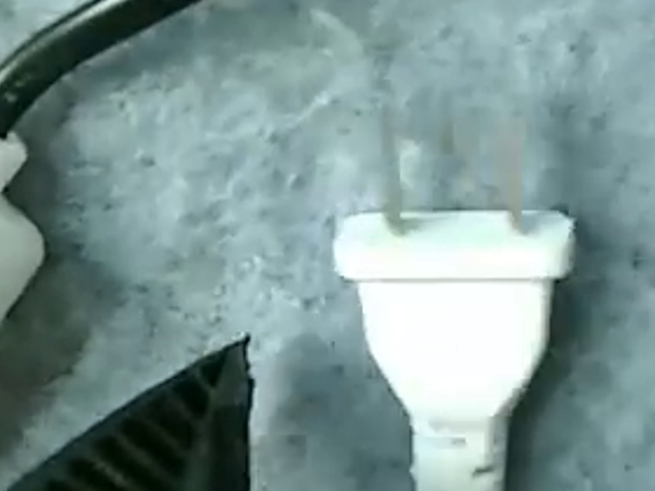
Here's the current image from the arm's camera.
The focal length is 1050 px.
1. distance camera the white two-prong plug at column 454, row 298
0.117 m.
2. Give me the range from the camera to the point at column 466, row 323.
0.117 m.
3. Can you measure the point at column 361, row 127 to the white two-prong plug at column 454, row 298?
0.022 m.
4. Along the viewing direction, how far away is the point at column 506, row 426?
0.123 m.
5. What's the depth to the point at column 361, row 127?
0.121 m.
6. What's the depth of the point at column 604, row 146 in this frame?
0.118 m.
